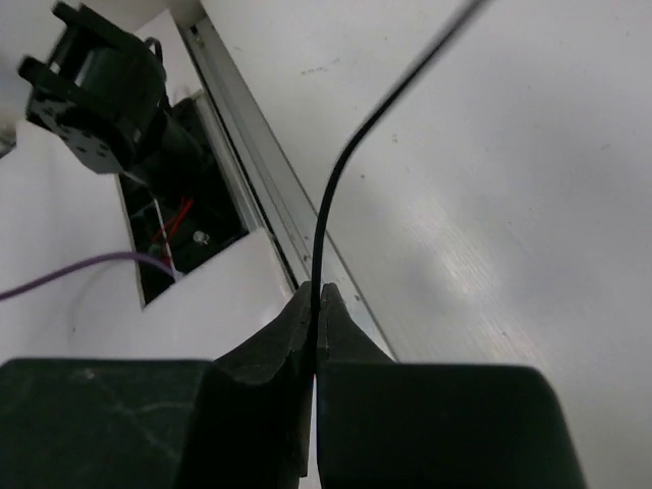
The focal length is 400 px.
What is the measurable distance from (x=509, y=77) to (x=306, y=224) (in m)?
0.189

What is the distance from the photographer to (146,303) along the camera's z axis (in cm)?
33.9

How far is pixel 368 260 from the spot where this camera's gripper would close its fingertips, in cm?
13.3

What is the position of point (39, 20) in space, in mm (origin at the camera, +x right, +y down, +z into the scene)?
(-352, -263, 471)

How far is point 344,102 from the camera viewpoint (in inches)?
13.73

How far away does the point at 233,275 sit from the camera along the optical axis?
0.312 m

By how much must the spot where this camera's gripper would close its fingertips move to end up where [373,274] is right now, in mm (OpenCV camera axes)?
(32, 3, 124)

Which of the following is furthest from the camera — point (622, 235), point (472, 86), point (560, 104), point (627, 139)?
point (472, 86)

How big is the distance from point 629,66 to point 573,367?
0.203 m

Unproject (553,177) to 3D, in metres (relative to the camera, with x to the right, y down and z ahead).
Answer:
(0.139, -0.041, 0.252)

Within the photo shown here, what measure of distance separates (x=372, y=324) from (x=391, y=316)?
1.4 centimetres

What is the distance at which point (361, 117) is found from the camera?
0.335 meters

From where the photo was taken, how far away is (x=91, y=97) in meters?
0.251

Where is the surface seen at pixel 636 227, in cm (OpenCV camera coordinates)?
(17.0, -0.8, 22.3)

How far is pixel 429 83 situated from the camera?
0.322m

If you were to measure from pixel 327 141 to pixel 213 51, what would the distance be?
0.825ft

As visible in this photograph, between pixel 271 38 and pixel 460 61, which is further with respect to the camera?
pixel 271 38

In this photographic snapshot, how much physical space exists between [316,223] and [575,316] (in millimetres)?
181

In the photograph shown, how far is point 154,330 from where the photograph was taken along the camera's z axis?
0.322m

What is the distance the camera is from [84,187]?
443mm

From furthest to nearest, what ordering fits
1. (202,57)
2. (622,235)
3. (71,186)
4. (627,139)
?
(202,57)
(71,186)
(627,139)
(622,235)

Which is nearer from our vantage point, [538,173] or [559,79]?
[538,173]

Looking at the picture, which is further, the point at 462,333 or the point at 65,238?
the point at 65,238

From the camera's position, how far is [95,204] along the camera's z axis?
42.3 cm

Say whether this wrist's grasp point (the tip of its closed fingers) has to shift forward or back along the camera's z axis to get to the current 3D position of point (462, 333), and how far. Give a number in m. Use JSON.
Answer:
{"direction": "forward", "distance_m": 0.087}

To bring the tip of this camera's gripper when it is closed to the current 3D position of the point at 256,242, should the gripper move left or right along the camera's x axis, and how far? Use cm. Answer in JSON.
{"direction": "left", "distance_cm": 5.6}

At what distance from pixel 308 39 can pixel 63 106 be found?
0.244 metres
